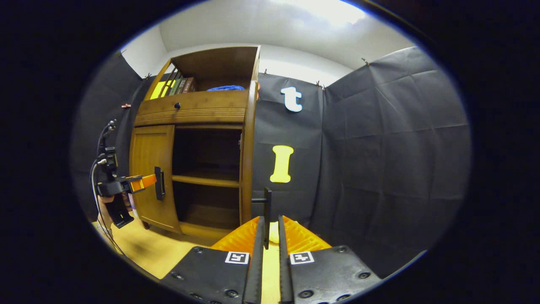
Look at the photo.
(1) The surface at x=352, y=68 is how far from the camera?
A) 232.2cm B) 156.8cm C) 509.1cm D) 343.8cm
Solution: B)
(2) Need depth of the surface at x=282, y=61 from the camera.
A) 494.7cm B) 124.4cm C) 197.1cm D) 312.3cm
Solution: B)
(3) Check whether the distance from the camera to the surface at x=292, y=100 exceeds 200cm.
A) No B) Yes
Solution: A)
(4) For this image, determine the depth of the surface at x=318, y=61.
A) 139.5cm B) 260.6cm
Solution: A)
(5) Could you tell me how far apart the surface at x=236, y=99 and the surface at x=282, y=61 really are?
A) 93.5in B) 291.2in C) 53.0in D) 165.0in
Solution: C)
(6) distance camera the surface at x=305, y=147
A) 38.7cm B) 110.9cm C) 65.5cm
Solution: B)
